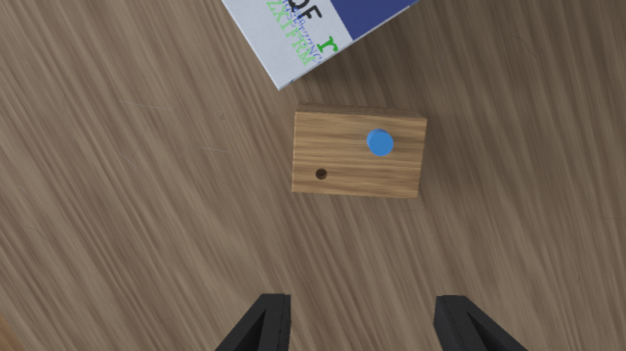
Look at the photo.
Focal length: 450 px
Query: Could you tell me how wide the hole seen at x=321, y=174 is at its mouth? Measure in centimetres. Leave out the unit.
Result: 0.6
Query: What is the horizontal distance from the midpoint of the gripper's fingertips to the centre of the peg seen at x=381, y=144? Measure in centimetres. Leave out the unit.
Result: 2.4
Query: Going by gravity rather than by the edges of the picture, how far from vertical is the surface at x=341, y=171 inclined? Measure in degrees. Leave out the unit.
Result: 90
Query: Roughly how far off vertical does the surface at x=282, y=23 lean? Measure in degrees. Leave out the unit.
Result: 90
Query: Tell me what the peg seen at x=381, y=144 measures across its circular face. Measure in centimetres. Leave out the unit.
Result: 1.2
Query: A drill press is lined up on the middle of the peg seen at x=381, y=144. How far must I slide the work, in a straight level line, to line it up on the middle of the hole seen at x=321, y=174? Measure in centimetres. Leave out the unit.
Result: 3.5
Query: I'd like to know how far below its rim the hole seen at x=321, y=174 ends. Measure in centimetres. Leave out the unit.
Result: 0.7
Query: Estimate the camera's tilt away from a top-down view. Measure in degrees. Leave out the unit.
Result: 16
